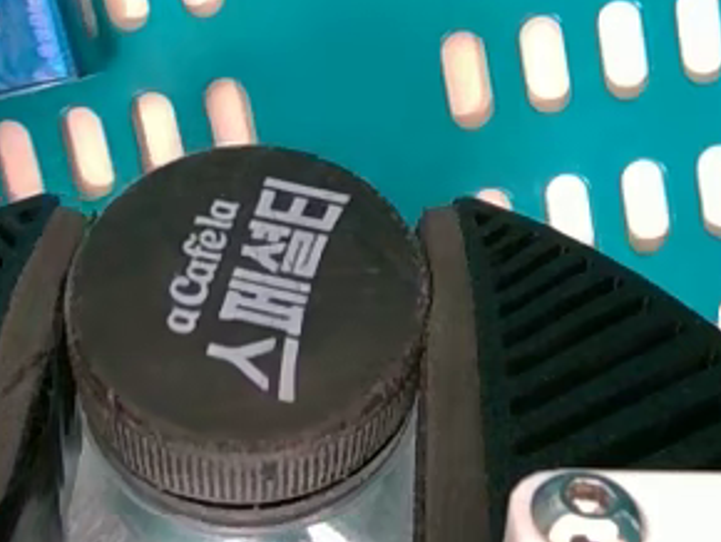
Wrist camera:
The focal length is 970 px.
| spatial distance the surface at (672,83) to the surface at (640,177) | 2 centimeters. |
| distance to the surface at (672,83) minus distance to the surface at (262,331) | 12 centimeters. |
| the surface at (237,65) z distance from camera | 22 centimeters. |
| the surface at (247,229) to the surface at (573,381) straight line | 4 centimeters. |
